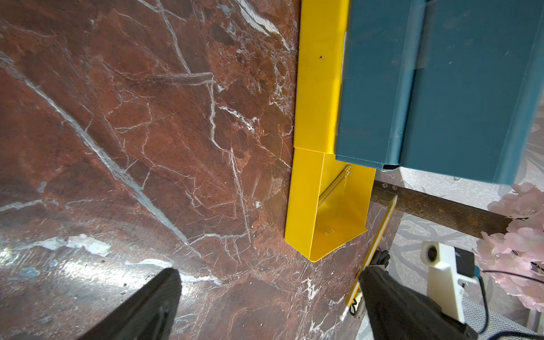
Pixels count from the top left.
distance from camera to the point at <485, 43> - 14 cm
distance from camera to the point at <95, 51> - 15 cm
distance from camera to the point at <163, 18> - 17 cm
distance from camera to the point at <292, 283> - 38 cm
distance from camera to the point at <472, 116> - 15 cm
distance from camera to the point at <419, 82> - 17 cm
